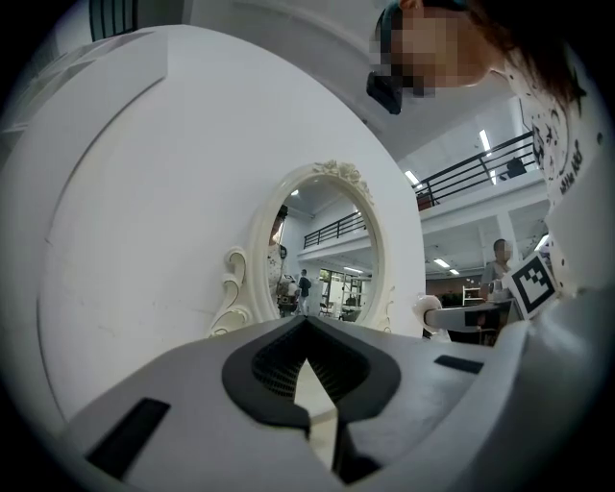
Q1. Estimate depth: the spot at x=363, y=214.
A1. The camera is 23.2 in from the spot at x=363, y=214.

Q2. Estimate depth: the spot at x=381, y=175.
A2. The camera is 30.5 in from the spot at x=381, y=175.

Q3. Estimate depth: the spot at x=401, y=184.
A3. The camera is 37.2 in from the spot at x=401, y=184.

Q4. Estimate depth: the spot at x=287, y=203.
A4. The camera is 16.1 in from the spot at x=287, y=203.

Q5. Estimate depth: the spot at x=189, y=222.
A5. The camera is 11.9 in from the spot at x=189, y=222.

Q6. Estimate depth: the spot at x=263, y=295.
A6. The camera is 12.2 in from the spot at x=263, y=295.

